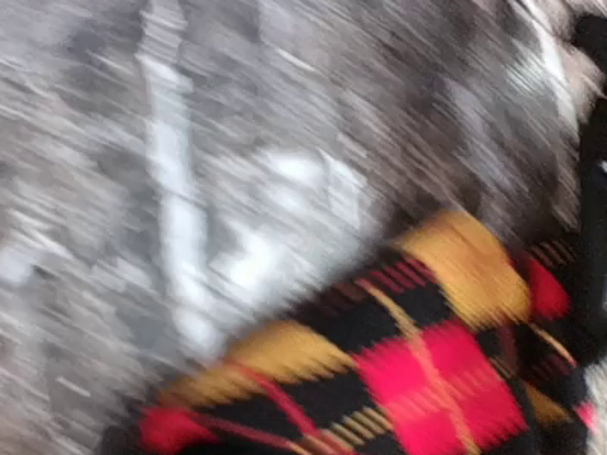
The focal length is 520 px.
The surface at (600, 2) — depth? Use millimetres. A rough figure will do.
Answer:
approximately 245 mm
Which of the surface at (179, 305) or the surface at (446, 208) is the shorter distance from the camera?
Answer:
the surface at (179, 305)
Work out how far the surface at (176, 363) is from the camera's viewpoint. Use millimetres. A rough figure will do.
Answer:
approximately 114 mm
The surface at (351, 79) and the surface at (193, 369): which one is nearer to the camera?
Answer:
the surface at (193, 369)
